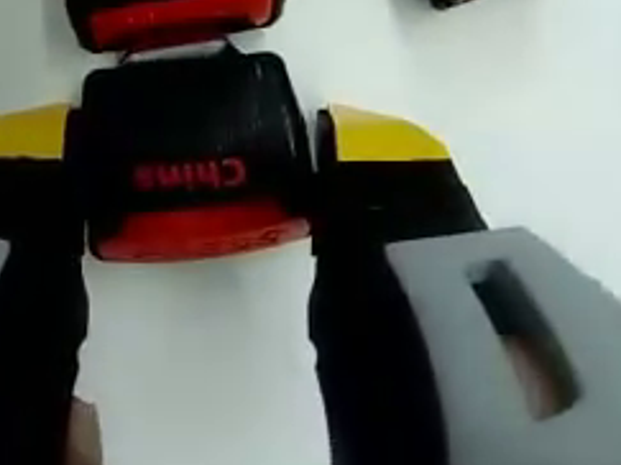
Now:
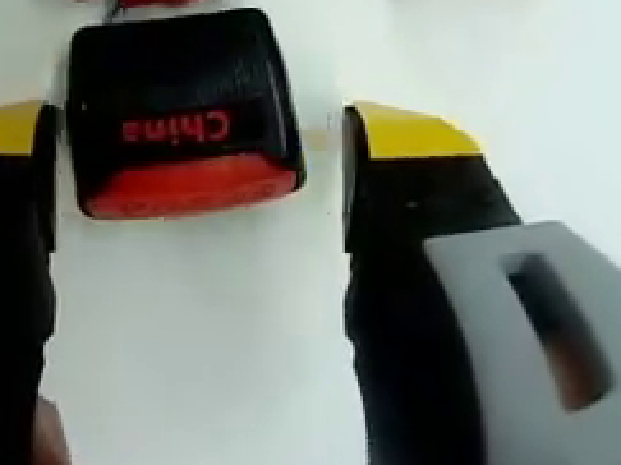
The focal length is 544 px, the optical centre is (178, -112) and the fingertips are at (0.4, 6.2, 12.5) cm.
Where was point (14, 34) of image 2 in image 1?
[27, 88]
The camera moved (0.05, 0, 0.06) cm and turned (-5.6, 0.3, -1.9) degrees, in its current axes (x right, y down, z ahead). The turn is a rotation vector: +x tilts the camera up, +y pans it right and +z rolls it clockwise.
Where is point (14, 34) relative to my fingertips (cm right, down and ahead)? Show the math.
In image 1: (27, 88)
Lens distortion: too large to triangulate
Depth by eye ≈ 13.5 cm
Right of the camera ≈ -4.3 cm
Down from the camera ≈ 3.9 cm
From the fingertips = (right, down, depth) − fingertips = (-4.3, 3.9, 13.5) − (0.4, 6.2, 12.5) = (-4.7, -2.3, 1.0) cm
Would closing now pinch that exact spot? no
